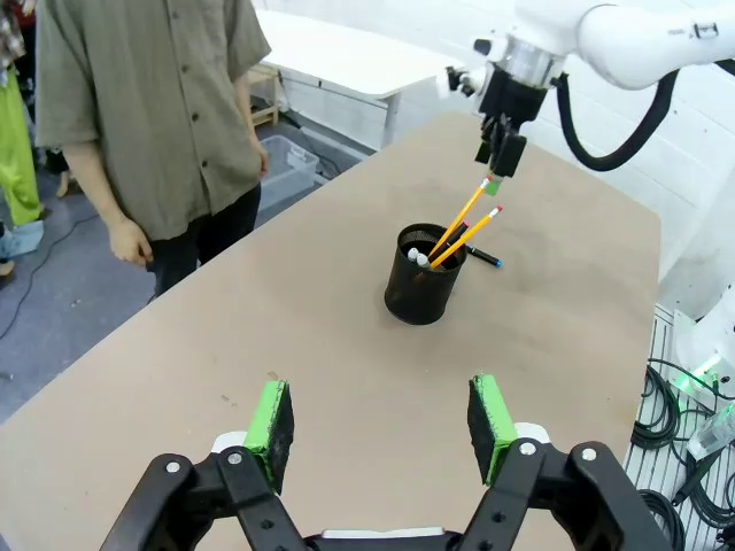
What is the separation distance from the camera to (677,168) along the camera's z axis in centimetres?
134.9

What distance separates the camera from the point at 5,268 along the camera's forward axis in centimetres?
150.8

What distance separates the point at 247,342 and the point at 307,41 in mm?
1185

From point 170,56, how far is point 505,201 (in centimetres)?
64.7

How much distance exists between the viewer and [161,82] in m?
0.601

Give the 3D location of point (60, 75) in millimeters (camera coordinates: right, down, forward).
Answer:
(-490, -327, 480)

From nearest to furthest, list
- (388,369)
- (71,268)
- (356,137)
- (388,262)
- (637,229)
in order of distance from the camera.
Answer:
(388,369)
(388,262)
(637,229)
(71,268)
(356,137)

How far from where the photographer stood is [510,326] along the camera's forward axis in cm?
52.7

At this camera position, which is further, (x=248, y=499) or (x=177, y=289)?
(x=177, y=289)

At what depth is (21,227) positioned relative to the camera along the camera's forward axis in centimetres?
172.2

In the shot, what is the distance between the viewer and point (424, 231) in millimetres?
506

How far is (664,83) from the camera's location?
358mm

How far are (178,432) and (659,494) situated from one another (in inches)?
27.50

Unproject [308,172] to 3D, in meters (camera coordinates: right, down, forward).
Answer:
(-0.355, -0.656, 2.513)

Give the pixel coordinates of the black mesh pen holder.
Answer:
(422,276)

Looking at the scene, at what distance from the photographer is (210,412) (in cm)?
40.0

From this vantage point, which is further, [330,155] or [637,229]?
[330,155]

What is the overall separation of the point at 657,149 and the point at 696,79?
36.5 cm
